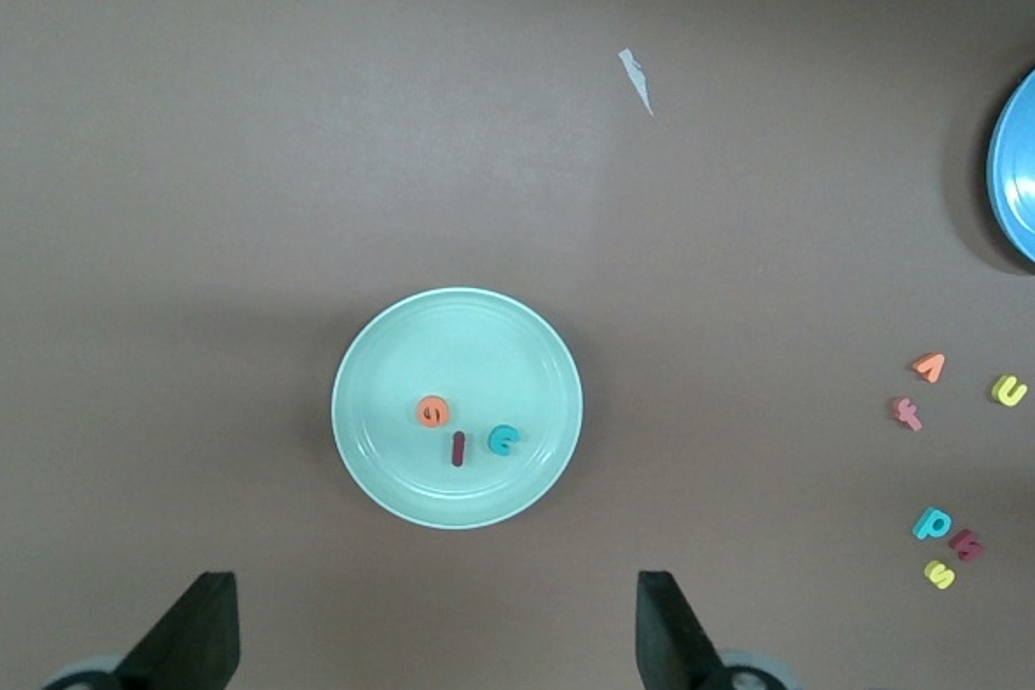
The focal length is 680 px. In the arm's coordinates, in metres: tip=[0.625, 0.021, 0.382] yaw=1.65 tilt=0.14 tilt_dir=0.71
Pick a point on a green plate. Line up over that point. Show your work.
Green plate: pixel (442, 331)
Going straight down, the gripper lands at: (430, 316)
Offset right in the image ≈ 0.009 m
Offset up in the image ≈ -0.013 m
Image right, in the arm's axes = (cos(yaw), sin(yaw)) = (cos(1.65), sin(1.65)) = (-0.079, 0.997)
Image up, in the arm's axes = (-sin(yaw), cos(yaw)) = (-0.997, -0.079)
Move = offset right × image right + offset up × image up = 0.009 × (-0.079, 0.997) + (-0.013) × (-0.997, -0.079) = (0.012, 0.010) m
Goal = tip + move = (0.625, 0.021) + (0.012, 0.010) = (0.637, 0.031) m
Length of the move = √(0.012² + 0.010²) = 0.016 m
Lined up before moving (within 0.02 m)? 0.016 < 0.02, so yes
